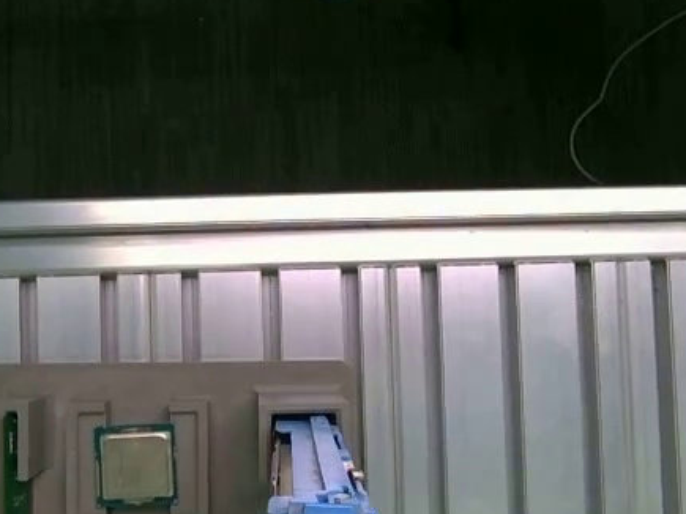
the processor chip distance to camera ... 10.6 inches
